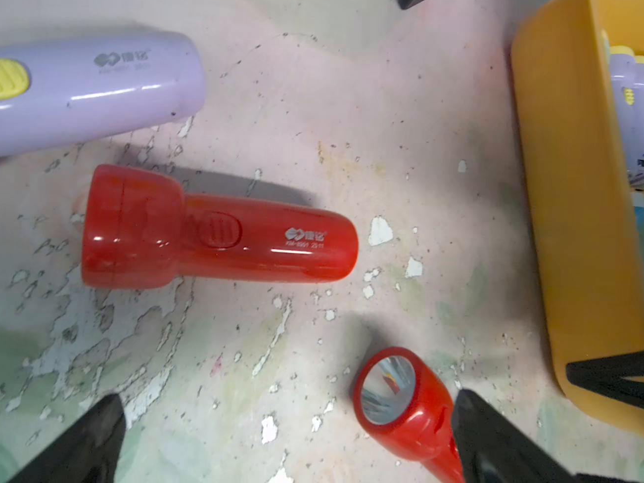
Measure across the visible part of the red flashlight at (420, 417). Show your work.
Real size ≈ 4.0 cm
Edges: (388, 449), (447, 391)
Size in pixels = √((447 − 388)² + (449 − 391)²) = 83 px
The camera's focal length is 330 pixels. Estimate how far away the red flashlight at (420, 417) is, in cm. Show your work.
Depth = focal length × real size ÷ size in pixels = 330 × 4.0 ÷ 83 = 15.9 cm
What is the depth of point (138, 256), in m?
0.119
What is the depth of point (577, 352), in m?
0.244
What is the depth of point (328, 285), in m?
0.196
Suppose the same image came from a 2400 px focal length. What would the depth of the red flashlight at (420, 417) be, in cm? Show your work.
Depth = focal length × real size ÷ size in pixels = 2400 × 4.0 ÷ 83 = 115.7 cm
